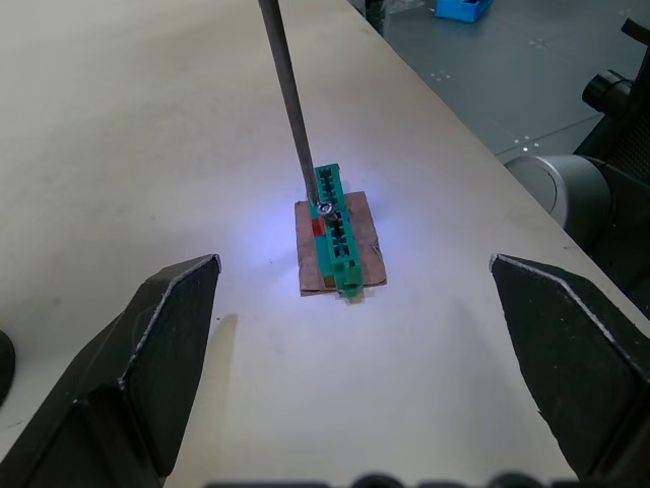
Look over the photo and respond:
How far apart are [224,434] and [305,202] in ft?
0.270

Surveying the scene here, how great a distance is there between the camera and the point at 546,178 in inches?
11.06

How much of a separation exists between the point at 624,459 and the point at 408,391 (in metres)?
0.055

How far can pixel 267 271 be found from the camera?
0.456 ft

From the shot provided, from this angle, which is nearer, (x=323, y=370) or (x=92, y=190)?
(x=323, y=370)

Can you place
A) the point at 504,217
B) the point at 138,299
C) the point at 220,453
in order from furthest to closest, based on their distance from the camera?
the point at 504,217, the point at 220,453, the point at 138,299

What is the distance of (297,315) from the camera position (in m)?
0.128

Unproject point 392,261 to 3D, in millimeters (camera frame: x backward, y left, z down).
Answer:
(-136, -23, 7)

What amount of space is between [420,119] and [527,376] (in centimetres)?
13.0

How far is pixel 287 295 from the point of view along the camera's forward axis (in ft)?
0.435

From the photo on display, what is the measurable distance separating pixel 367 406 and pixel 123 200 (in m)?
0.133

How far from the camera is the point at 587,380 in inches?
2.62

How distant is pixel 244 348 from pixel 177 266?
0.044 metres

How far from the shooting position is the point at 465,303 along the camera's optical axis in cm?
12.4

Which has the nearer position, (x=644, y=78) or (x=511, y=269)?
(x=511, y=269)

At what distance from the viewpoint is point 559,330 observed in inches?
2.91

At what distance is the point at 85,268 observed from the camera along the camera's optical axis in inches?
5.93

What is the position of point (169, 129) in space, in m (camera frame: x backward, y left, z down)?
(-0.202, 0.079, -0.057)

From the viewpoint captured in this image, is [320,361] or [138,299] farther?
[320,361]

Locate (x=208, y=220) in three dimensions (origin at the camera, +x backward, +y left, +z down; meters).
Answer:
(-0.159, 0.046, -0.009)

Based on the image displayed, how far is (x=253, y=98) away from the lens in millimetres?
211

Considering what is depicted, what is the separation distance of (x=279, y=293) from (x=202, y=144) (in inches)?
3.79

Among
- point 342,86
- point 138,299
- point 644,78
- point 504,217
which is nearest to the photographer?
point 138,299
